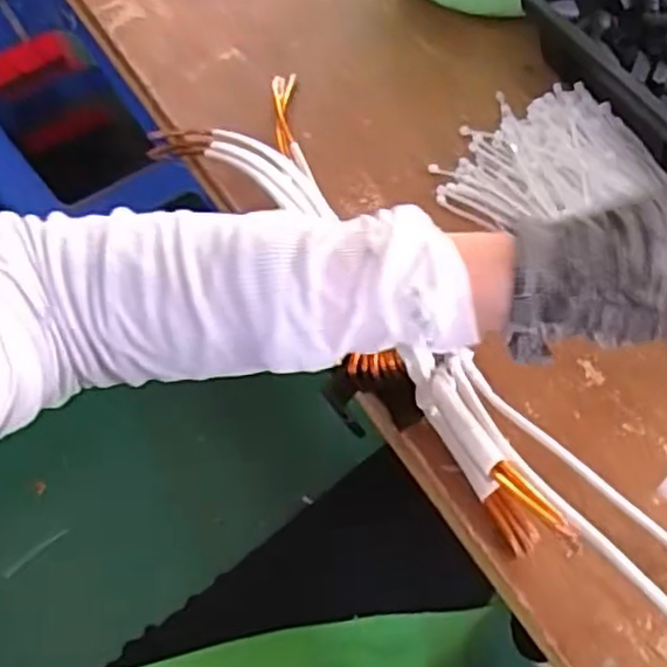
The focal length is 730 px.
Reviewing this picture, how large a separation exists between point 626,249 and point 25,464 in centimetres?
122.6

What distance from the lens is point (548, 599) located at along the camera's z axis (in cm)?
36.6

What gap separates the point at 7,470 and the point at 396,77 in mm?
983

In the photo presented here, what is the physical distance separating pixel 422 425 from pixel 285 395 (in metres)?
0.86

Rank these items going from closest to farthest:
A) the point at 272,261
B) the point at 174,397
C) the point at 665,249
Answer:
the point at 665,249, the point at 272,261, the point at 174,397

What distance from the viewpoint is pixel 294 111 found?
2.064 feet

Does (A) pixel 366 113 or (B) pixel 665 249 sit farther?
(A) pixel 366 113

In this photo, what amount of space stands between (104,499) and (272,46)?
2.931 ft

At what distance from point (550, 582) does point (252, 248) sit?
226 millimetres

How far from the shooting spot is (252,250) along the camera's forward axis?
322mm

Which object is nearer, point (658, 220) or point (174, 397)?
point (658, 220)

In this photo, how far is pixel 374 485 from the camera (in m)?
0.56

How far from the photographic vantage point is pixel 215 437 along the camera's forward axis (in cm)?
131.2

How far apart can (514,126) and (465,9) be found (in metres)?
0.17

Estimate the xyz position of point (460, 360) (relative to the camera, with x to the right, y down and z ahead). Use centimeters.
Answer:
(7.6, 1.6, 41.7)

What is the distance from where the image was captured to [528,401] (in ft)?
1.40

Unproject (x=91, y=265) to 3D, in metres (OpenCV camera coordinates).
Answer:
(-0.093, -0.027, 0.336)

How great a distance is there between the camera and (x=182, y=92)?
0.65m

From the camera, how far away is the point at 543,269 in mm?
275

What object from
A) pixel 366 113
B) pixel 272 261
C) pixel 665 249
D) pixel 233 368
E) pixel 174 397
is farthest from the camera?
pixel 174 397

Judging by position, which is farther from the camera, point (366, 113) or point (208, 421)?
point (208, 421)

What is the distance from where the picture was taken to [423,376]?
41.4 centimetres

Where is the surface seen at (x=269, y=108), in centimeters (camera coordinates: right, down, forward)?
(-4.3, -17.9, 61.5)
